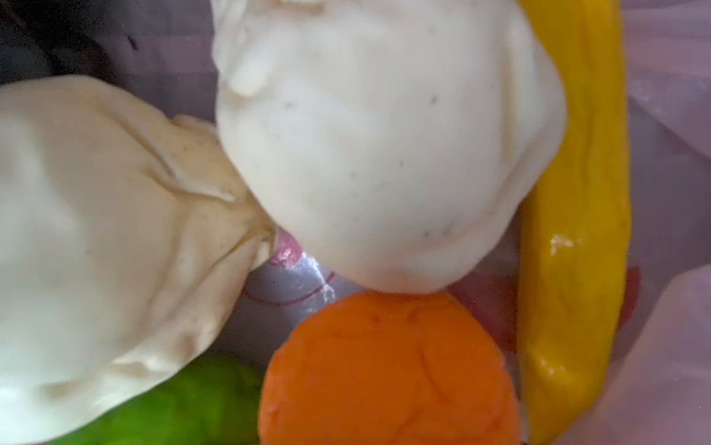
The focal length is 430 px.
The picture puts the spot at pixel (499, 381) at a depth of 8cm.
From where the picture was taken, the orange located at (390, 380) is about 7cm away.
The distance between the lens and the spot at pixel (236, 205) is 10cm.
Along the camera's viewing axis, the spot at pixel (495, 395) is 7cm out.
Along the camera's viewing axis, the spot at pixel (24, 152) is 8cm out.
